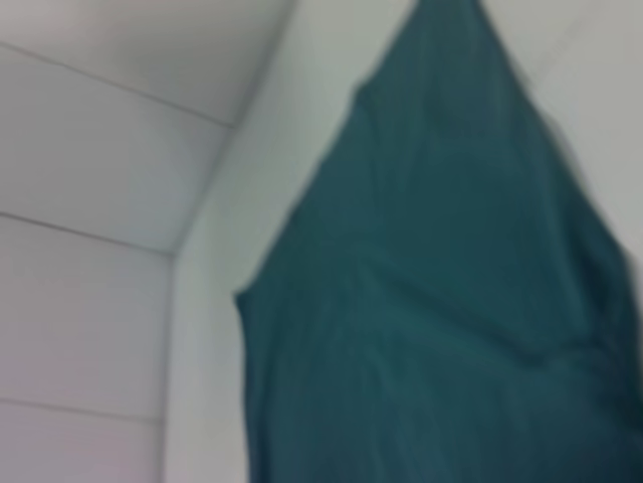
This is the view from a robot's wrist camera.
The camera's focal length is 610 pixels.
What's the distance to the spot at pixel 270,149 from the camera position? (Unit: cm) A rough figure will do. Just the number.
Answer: 96
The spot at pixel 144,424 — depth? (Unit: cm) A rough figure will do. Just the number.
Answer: 124
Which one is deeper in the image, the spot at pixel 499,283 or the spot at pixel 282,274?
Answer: spot at pixel 282,274
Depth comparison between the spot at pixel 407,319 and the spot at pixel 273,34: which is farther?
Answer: spot at pixel 273,34
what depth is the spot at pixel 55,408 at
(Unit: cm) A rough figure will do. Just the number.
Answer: 117
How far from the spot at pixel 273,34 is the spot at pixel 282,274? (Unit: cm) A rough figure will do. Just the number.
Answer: 49
